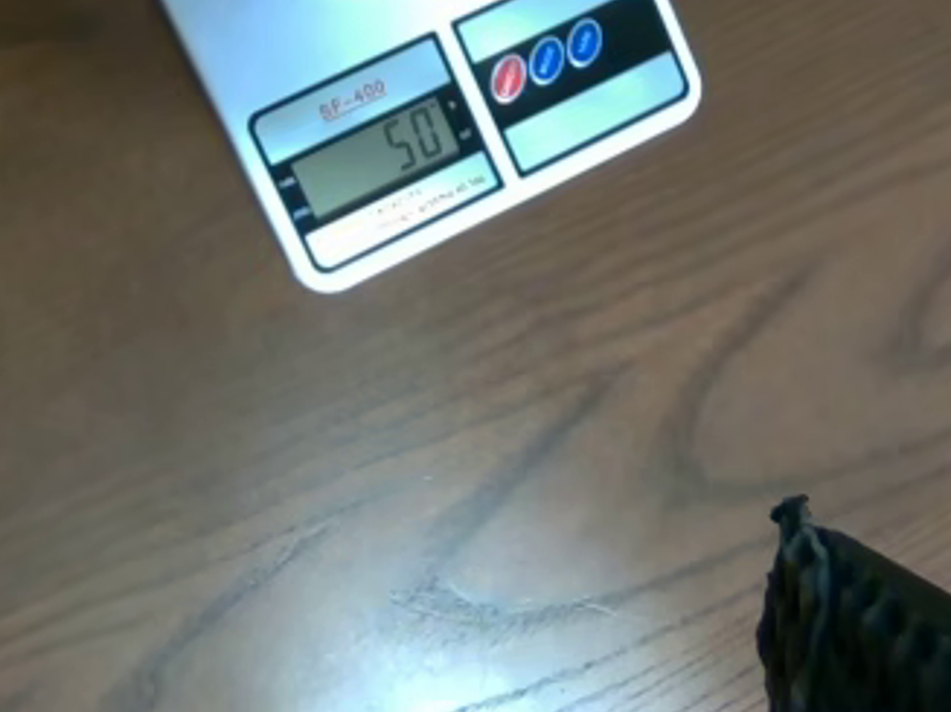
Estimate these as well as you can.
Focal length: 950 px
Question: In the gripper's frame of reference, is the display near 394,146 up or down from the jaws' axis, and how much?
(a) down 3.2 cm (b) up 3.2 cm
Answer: a

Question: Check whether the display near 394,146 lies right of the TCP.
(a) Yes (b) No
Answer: a

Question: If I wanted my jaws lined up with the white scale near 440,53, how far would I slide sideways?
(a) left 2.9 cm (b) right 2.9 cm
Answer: b

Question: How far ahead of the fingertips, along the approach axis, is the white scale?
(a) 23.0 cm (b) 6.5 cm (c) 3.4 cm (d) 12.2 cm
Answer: a

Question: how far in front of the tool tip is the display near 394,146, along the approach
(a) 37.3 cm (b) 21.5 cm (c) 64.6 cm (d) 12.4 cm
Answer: b

